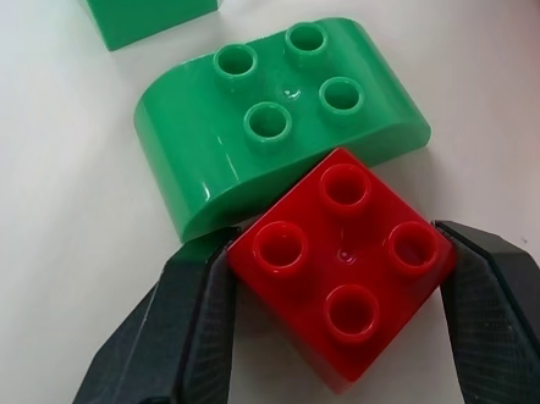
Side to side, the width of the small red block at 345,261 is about 31 mm.
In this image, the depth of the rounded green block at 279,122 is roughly 93 mm.
